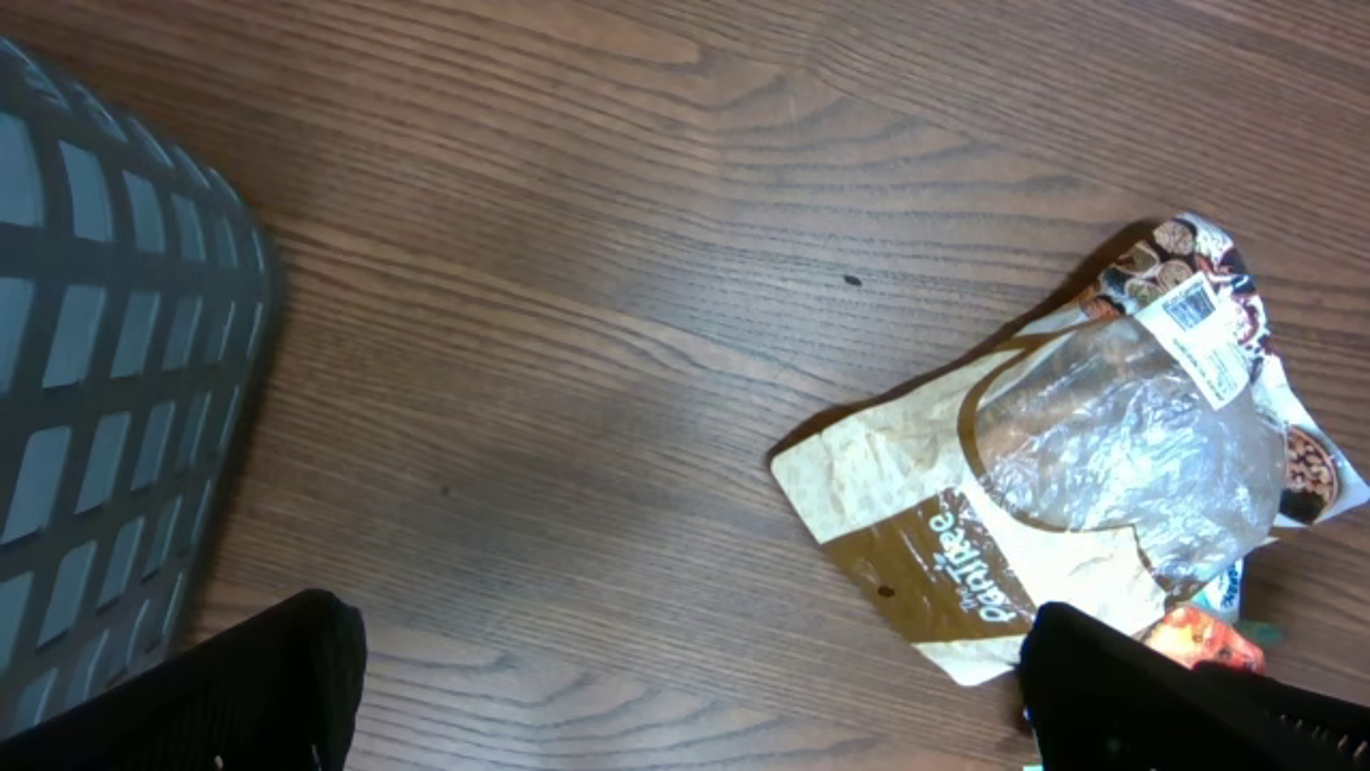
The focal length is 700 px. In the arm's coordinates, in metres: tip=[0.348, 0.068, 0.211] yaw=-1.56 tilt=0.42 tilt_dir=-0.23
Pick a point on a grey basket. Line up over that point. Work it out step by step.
Grey basket: at (140, 275)
Where the gripper would land: (635, 436)
Gap right in the image ≈ -0.135 m
Gap up in the image ≈ 0.057 m
Image right, in the arm's axes = (cos(yaw), sin(yaw)) = (cos(-1.56), sin(-1.56)) = (0.011, -1.000)
Image up, in the arm's axes = (-sin(yaw), cos(yaw)) = (1.000, 0.011)
Move = gap right × image right + gap up × image up = -0.135 × (0.011, -1.000) + 0.057 × (1.000, 0.011) = (0.056, 0.136) m
New position = tip + move = (0.348, 0.068) + (0.056, 0.136) = (0.404, 0.204) m
Distance to move = √(0.056² + 0.136²) = 0.147 m
Already lined up (within 0.02 m)? 0.147 ≥ 0.02, so no
